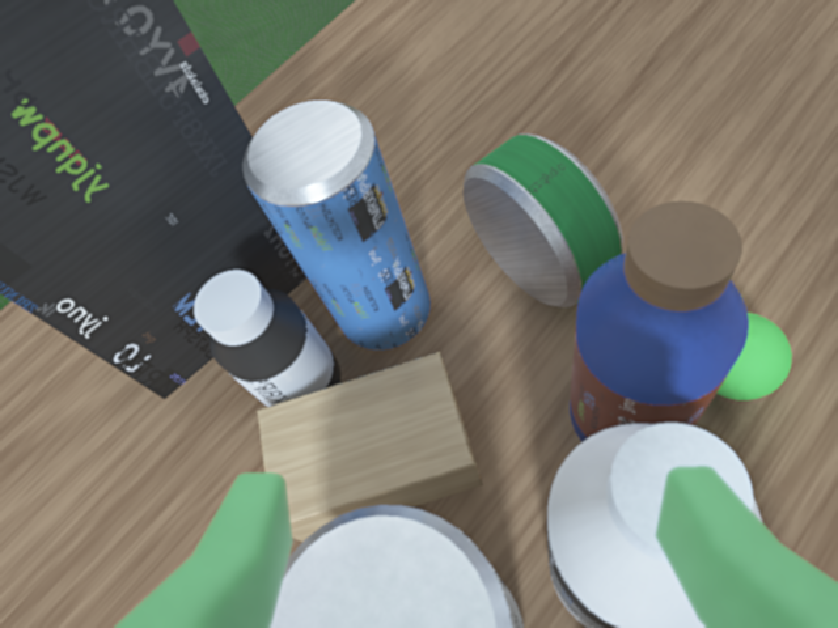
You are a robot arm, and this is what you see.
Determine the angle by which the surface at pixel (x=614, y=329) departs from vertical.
approx. 28 degrees

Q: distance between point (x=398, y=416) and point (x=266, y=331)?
approx. 7.0 centimeters

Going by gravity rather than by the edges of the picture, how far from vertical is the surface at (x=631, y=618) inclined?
approx. 30 degrees

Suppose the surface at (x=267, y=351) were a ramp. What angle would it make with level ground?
approx. 63 degrees

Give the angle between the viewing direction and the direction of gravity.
approx. 31 degrees

